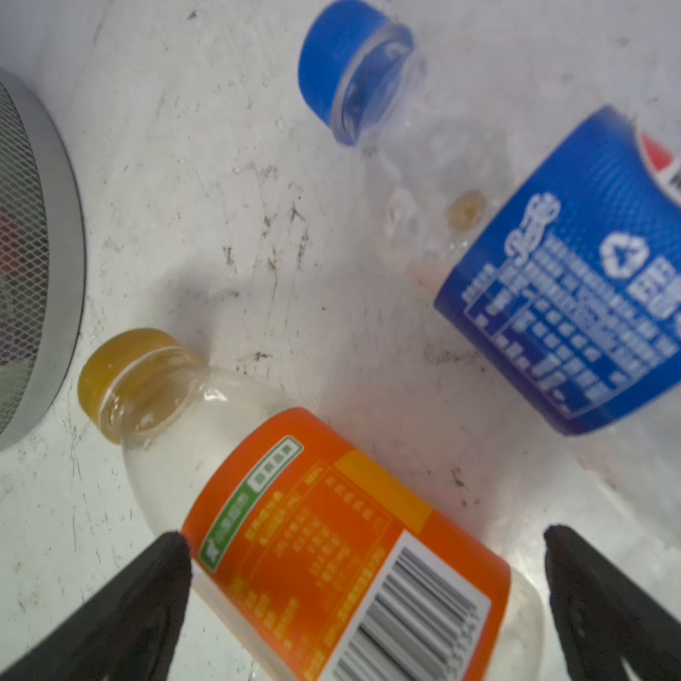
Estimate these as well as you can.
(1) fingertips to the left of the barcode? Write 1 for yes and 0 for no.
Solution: 1
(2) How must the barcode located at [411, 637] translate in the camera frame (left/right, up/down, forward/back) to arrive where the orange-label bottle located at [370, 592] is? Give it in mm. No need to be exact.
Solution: Left 8 mm, up 6 mm, forward 4 mm
